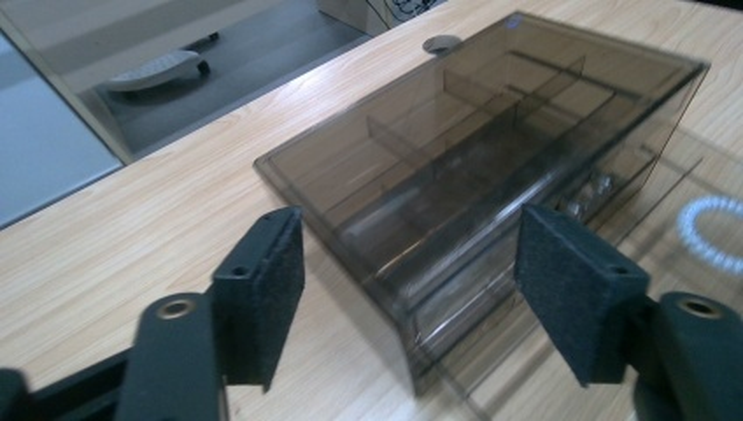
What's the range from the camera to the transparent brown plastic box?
20.3cm.
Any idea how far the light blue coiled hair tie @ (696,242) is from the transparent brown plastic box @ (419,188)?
16.4cm.
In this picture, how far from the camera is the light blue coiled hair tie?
21.6cm.
